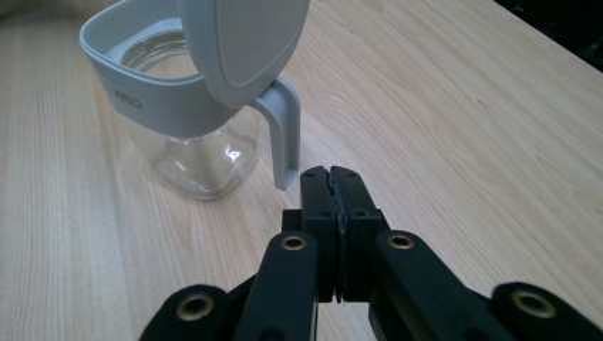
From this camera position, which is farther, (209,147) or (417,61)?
(417,61)

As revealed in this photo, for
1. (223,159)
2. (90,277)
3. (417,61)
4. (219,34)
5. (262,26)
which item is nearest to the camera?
(219,34)

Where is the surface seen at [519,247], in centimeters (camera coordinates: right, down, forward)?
(15.6, 5.4, 21.7)

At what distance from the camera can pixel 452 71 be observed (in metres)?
0.33

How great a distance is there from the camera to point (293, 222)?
9.0 cm

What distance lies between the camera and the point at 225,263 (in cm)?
19.2

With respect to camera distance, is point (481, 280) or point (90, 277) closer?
point (90, 277)

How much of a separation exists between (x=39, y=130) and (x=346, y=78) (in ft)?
0.87

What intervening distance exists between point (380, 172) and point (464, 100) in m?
0.14

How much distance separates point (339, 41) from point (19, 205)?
1.037ft

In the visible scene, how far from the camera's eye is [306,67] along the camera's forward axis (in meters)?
0.31

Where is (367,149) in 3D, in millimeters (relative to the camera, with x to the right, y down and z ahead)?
(56, -18, 256)

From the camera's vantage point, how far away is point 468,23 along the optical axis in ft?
1.29

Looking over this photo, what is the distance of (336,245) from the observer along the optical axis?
8.2cm

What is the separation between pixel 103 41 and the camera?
159 mm

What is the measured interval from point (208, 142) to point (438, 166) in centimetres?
18.8

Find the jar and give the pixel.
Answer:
[189,142]

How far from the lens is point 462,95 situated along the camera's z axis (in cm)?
30.9
